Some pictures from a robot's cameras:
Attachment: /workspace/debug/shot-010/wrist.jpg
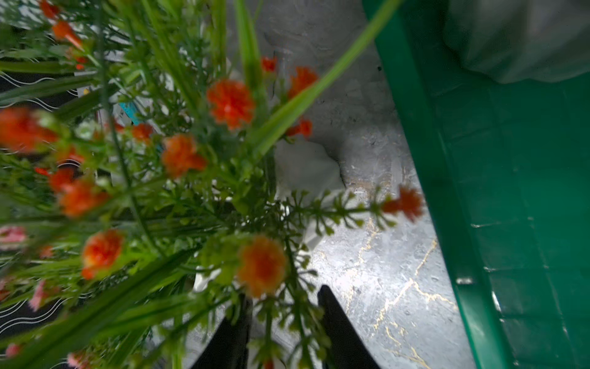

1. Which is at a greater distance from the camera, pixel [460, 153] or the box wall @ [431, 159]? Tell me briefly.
Farther: pixel [460, 153]
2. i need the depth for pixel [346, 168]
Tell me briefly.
17.1 centimeters or so.
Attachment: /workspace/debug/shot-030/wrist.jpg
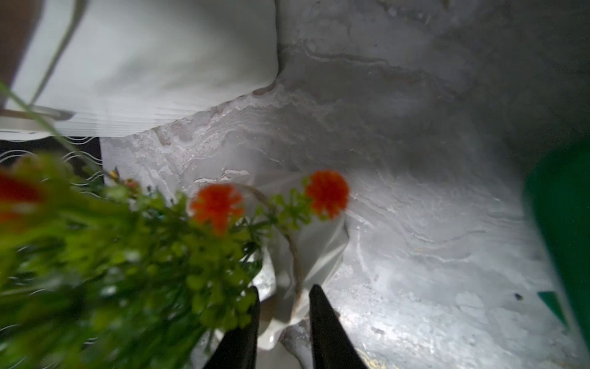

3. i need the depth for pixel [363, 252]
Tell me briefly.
14.5 centimeters or so.
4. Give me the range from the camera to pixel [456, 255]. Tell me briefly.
That's 11.7 centimeters.
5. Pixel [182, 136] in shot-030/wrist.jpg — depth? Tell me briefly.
Looks like 25.4 centimeters.
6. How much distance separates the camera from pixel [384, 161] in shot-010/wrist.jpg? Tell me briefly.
Roughly 15.6 centimeters from the viewpoint.
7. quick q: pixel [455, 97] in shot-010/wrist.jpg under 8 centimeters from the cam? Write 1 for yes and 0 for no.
0
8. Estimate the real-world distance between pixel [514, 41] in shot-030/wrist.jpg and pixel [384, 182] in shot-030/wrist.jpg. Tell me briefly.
Around 8.5 centimeters.
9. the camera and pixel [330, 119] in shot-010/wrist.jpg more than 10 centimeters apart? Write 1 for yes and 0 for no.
1
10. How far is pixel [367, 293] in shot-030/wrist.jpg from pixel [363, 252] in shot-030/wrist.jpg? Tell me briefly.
Just about 2.8 centimeters.
